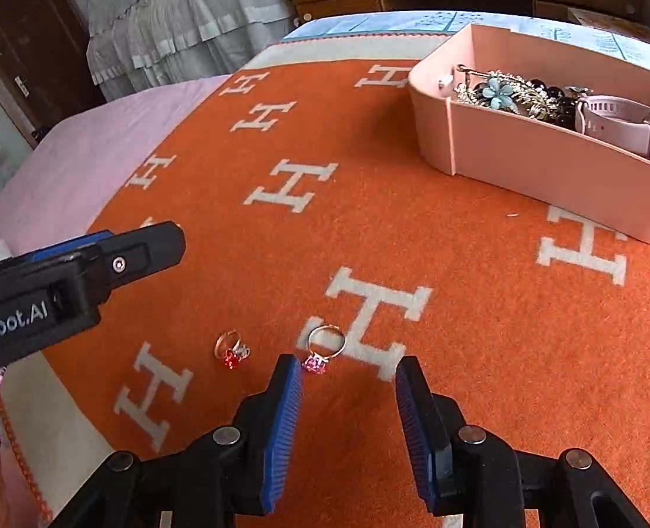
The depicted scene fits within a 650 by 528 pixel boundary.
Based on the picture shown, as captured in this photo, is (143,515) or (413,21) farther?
(413,21)

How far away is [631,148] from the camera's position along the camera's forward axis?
0.134m

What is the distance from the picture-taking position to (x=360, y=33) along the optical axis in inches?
15.21

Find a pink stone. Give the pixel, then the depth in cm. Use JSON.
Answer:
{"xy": [323, 349], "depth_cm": 15.2}

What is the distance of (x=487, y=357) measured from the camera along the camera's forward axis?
12.8 centimetres

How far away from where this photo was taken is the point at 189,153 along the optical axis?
0.304 m

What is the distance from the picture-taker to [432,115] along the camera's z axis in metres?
0.169

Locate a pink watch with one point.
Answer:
(619, 120)

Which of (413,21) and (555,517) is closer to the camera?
(555,517)

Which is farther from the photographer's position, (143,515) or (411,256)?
(411,256)

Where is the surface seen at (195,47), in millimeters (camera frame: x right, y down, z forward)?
(-581, -953, 1311)

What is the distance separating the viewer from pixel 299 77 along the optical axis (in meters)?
0.333

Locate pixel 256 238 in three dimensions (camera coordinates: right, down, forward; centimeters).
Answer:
(-4.0, -1.5, 20.6)

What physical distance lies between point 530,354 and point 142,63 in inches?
78.55

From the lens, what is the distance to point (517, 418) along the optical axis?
0.110m

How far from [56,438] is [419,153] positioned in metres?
0.298

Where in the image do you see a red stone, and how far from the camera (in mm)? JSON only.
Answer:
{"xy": [231, 356], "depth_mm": 161}

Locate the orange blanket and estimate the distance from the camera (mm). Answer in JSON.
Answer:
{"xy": [507, 346], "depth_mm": 128}

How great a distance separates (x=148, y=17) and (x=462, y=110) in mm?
1829

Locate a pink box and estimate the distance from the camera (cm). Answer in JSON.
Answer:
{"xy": [566, 169], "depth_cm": 13.8}

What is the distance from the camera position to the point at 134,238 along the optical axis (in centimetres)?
12.4

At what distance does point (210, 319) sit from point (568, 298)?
17.3cm
